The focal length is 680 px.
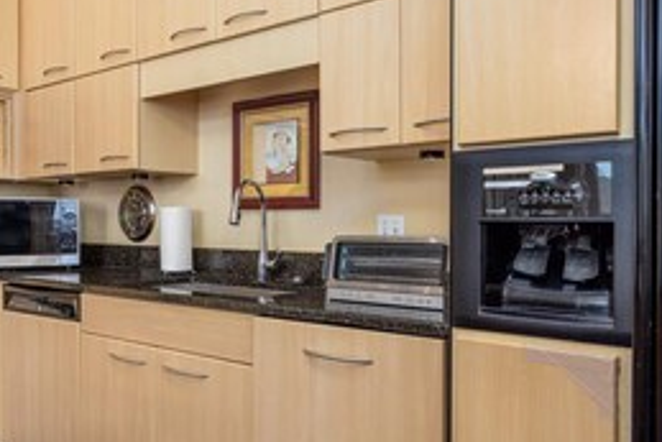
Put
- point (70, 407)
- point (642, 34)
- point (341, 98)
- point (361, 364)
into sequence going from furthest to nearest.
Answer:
point (70, 407), point (341, 98), point (361, 364), point (642, 34)

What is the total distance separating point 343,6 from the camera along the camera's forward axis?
2.01 meters

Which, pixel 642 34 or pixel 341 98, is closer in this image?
pixel 642 34

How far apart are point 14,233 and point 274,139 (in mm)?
1341

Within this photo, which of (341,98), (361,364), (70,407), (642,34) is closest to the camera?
(642,34)

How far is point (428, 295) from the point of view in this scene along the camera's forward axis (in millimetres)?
1731

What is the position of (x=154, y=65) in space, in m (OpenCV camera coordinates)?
(-0.69, -0.60, 2.60)

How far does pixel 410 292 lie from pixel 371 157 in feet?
2.05

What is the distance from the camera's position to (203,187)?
9.62ft

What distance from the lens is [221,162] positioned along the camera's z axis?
9.34 feet

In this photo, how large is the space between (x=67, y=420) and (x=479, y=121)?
1977mm

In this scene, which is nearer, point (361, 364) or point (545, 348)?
point (545, 348)

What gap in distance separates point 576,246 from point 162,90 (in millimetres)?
1722

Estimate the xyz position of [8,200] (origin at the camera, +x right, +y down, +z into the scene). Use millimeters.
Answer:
(-1470, -93, 2992)

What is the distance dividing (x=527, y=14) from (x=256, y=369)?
1.16m

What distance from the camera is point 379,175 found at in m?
2.36

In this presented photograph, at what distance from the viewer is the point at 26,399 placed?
2747 millimetres

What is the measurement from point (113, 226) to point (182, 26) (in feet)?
4.07

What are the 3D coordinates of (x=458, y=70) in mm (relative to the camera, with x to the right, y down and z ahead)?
(269, -327, 1504)

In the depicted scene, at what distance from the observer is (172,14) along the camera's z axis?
248 centimetres

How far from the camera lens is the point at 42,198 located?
10.8 feet

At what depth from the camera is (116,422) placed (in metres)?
2.36

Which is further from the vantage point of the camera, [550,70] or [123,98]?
[123,98]
